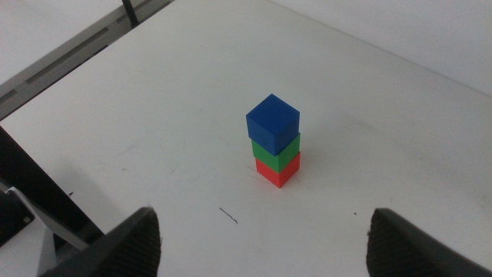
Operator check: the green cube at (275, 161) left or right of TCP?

right

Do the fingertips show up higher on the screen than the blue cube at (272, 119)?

no

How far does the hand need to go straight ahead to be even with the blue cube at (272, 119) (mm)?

321 mm

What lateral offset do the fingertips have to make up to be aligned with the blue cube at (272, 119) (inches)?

right: 1.1 in

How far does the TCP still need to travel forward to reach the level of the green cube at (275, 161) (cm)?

34.3 cm

